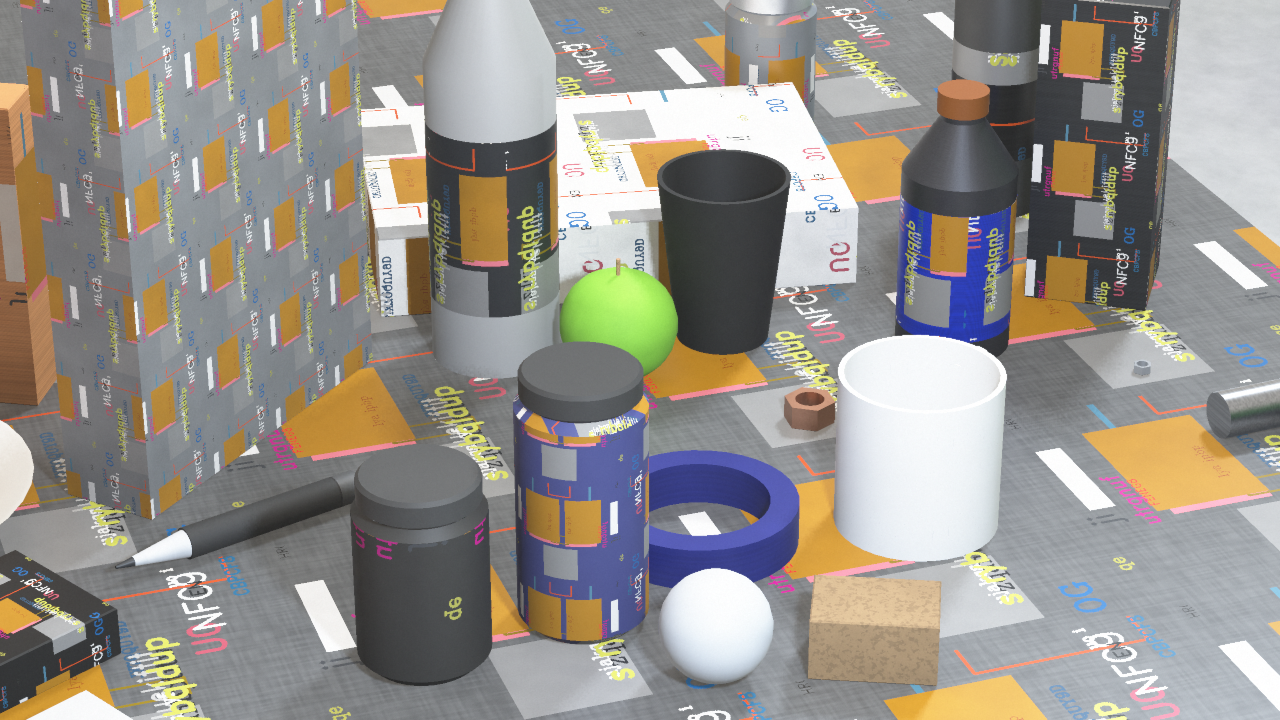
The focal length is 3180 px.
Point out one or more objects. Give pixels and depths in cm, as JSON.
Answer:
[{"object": "box", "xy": [874, 630], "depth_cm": 155.9}, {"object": "ball", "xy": [715, 626], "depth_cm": 153.9}]

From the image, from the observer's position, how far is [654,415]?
5.974 feet

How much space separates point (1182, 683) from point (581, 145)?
626 mm

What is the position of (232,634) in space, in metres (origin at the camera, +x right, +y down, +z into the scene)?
(-0.207, 0.139, 1.615)

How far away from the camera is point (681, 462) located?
5.653 ft

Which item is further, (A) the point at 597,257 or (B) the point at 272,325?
(A) the point at 597,257

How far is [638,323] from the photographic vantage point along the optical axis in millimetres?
1821

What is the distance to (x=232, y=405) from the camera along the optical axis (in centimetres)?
176.0

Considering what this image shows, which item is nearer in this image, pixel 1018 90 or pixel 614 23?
pixel 1018 90

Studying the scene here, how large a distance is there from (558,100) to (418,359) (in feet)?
0.935

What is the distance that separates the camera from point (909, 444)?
164.6 cm

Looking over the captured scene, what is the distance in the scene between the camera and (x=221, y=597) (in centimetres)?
164.6

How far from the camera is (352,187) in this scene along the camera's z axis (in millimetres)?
1819

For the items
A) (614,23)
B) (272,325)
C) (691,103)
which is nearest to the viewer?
(272,325)

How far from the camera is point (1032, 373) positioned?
6.122 feet

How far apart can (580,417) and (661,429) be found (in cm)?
26.8

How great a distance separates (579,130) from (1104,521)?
19.86 inches

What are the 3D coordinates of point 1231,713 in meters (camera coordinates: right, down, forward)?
(0.288, 0.172, 1.550)
